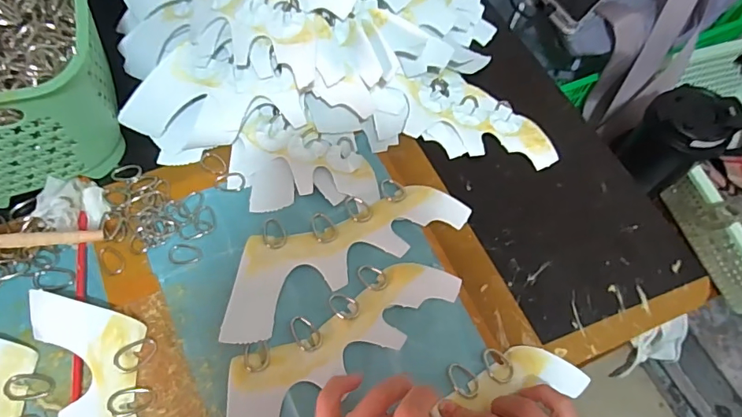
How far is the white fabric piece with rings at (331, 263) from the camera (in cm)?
40.8
